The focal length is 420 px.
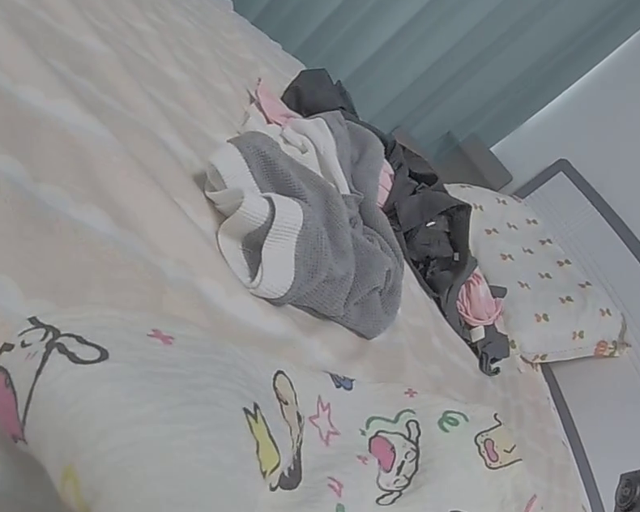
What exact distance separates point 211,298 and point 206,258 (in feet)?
0.104

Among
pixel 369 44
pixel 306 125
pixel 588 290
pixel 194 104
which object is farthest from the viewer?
pixel 369 44

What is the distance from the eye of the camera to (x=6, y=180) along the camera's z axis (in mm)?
182

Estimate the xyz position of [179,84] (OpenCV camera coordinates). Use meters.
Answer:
(-0.145, -0.191, 0.428)

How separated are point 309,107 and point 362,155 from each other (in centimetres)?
15.8

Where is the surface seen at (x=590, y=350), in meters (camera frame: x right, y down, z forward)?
(0.732, 0.230, 1.056)

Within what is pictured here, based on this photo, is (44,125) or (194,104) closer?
(44,125)

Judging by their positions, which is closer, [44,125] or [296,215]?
[44,125]

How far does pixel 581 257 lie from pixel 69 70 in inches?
57.43

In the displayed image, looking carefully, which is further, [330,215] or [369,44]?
[369,44]

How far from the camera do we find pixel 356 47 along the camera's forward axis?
4.685 feet

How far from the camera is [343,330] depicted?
1.192 feet

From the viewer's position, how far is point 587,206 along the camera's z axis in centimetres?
137.1

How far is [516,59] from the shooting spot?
157.7cm

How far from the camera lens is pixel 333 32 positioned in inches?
54.13

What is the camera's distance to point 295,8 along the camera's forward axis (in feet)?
4.234

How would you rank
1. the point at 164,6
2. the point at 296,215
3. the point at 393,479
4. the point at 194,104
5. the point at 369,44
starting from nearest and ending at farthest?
1. the point at 393,479
2. the point at 296,215
3. the point at 194,104
4. the point at 164,6
5. the point at 369,44

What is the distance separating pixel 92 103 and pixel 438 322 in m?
0.523

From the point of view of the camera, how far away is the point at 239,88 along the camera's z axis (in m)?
0.566

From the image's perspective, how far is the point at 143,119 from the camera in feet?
1.067

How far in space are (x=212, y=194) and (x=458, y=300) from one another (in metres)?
0.460

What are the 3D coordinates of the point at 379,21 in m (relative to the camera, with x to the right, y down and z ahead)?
(0.231, -0.794, 1.377)

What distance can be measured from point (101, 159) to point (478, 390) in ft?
1.869
